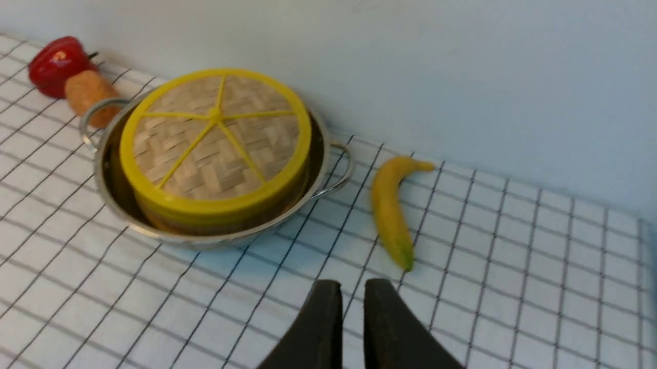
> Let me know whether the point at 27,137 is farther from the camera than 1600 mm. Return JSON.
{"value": false}
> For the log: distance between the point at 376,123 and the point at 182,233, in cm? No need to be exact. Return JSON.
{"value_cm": 32}
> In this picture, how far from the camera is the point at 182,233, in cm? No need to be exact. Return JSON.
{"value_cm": 54}
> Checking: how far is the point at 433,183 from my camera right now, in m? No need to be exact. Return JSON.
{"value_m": 0.67}
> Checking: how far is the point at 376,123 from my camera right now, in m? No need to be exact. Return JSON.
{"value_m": 0.69}
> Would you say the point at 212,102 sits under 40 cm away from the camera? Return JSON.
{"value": false}
